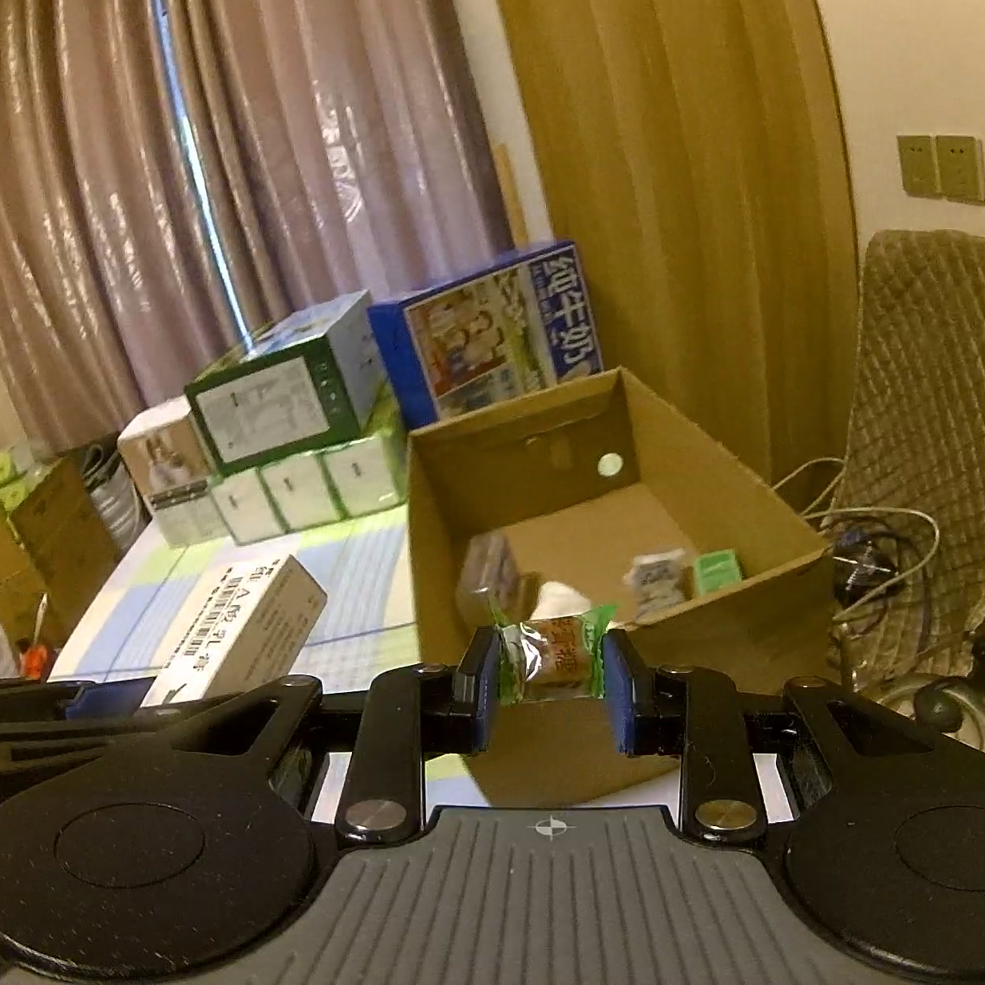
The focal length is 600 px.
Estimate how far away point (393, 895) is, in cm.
4.5
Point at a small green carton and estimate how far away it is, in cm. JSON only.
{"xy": [301, 388], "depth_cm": 62.9}
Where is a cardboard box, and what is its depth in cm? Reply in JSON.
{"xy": [496, 334], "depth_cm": 70.6}
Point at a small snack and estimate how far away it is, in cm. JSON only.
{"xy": [655, 575], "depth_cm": 45.9}
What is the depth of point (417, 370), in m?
0.660
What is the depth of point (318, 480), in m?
0.681
